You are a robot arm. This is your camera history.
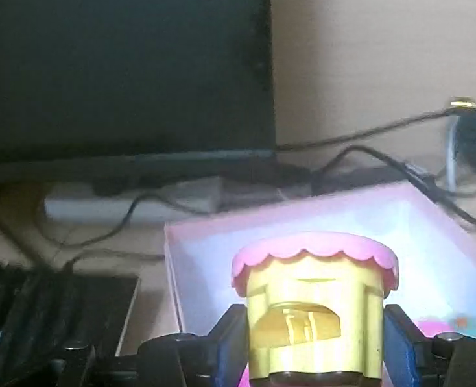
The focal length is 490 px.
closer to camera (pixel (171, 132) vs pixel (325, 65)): pixel (171, 132)
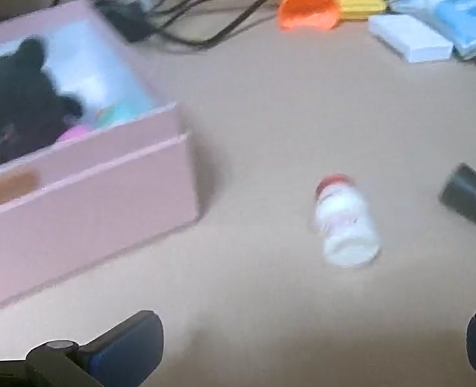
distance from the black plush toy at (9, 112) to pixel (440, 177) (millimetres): 248
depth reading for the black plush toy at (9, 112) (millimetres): 236
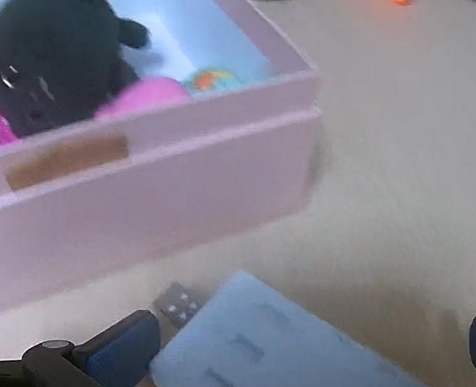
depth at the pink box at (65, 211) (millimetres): 145
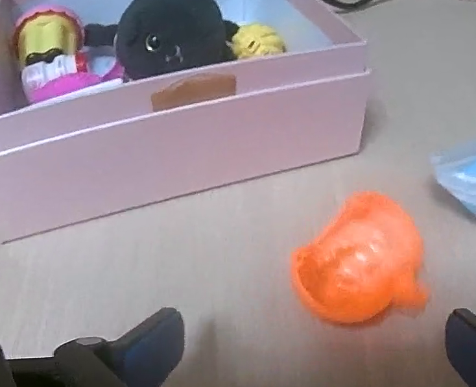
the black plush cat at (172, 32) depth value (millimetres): 262
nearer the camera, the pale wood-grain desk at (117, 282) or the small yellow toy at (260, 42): pale wood-grain desk
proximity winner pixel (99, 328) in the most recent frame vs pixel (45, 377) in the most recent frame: pixel (45, 377) in the most recent frame
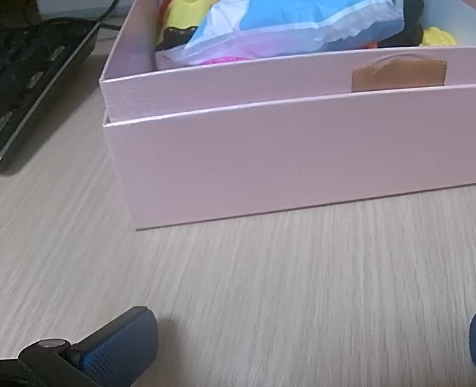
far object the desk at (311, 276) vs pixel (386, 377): desk at (311, 276)
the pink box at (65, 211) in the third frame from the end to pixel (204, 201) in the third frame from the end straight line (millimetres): 50
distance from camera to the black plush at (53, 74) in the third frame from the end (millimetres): 183
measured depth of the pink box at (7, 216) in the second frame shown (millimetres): 185
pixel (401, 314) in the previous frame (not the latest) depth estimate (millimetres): 187
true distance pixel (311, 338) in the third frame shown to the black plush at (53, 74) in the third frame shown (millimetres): 139
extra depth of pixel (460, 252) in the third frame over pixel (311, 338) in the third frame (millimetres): 57
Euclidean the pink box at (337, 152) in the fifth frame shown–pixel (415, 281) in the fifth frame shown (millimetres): 57
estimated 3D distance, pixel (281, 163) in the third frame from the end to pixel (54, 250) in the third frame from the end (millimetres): 87
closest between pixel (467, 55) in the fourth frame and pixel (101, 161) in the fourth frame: pixel (101, 161) in the fourth frame
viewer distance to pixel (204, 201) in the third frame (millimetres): 173
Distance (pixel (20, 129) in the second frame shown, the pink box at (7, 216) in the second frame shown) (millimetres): 71
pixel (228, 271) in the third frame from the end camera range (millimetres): 182
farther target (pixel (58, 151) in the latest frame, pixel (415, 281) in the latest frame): pixel (58, 151) in the latest frame
